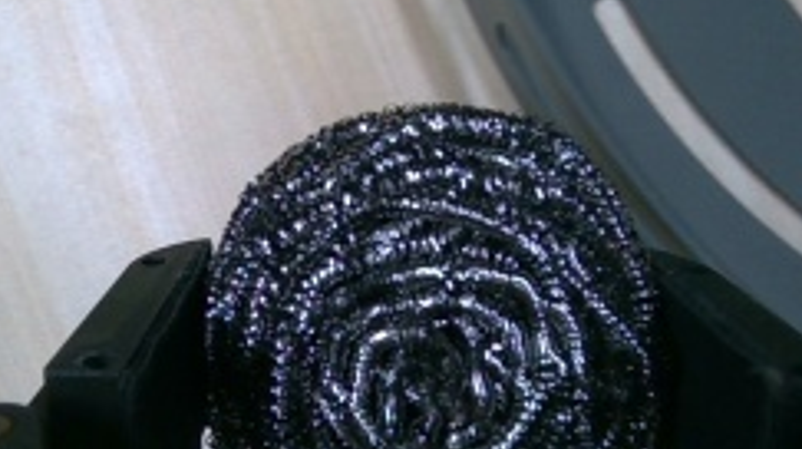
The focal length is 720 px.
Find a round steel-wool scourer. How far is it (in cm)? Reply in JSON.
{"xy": [434, 407], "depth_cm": 6.6}
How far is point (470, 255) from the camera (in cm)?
6.6
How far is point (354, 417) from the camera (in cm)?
6.7
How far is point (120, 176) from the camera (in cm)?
18.5
